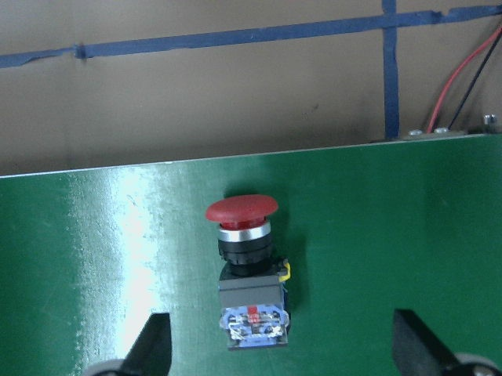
The remaining forward travel before the fingers are even with the red button at <245, 211> is 4.2 centimeters.
Compared with the jaws, the red button at <245, 211> is off to the left.
In image space, the end effector points at the red button at <245, 211> after moving up.
